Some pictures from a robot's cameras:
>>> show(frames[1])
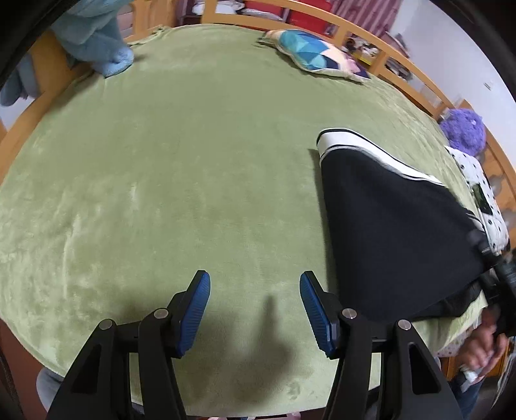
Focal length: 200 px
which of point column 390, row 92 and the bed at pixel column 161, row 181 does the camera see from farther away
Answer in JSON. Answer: {"answer": "point column 390, row 92"}
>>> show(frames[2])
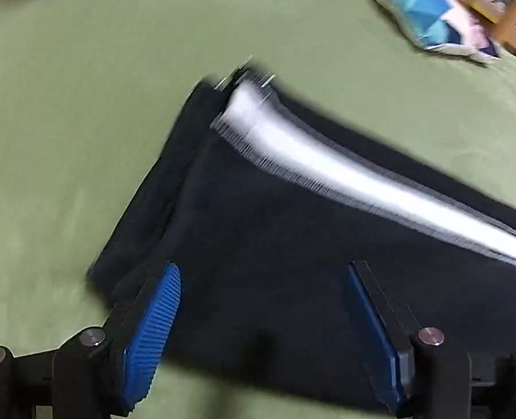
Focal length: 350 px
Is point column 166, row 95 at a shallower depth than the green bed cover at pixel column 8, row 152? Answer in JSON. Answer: {"answer": false}
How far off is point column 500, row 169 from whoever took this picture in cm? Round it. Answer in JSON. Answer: {"answer_cm": 43}
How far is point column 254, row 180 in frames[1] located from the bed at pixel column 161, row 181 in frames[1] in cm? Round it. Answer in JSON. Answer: {"answer_cm": 10}
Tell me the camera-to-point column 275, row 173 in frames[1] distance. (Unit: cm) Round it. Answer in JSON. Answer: {"answer_cm": 23}
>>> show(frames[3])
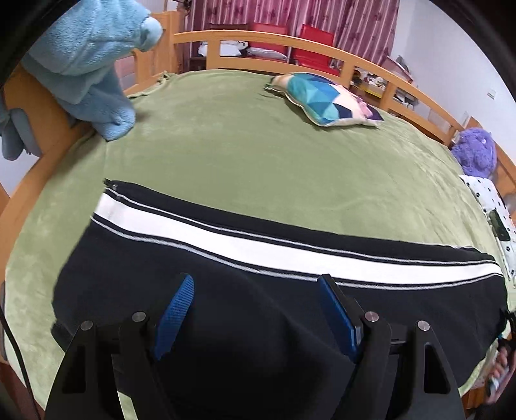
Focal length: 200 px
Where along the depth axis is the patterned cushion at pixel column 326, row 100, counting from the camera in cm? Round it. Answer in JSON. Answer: {"answer_cm": 45}
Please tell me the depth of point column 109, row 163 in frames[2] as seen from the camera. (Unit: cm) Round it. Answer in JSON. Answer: {"answer_cm": 23}
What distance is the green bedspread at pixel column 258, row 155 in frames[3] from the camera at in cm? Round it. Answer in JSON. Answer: {"answer_cm": 35}
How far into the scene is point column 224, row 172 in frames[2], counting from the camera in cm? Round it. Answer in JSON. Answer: {"answer_cm": 22}
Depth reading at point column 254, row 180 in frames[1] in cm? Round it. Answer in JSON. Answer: {"answer_cm": 22}
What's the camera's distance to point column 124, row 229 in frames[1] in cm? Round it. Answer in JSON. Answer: {"answer_cm": 16}
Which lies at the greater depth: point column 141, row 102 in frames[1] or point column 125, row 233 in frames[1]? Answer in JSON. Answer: {"answer": "point column 141, row 102 in frames[1]"}
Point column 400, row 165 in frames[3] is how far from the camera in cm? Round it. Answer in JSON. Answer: {"answer_cm": 45}
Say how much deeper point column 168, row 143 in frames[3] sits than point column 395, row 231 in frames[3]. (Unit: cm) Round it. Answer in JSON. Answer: {"answer_cm": 7}
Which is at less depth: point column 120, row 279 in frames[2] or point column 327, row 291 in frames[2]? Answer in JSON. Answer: {"answer": "point column 120, row 279 in frames[2]"}
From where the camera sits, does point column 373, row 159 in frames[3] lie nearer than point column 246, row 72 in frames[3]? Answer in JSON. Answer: {"answer": true}
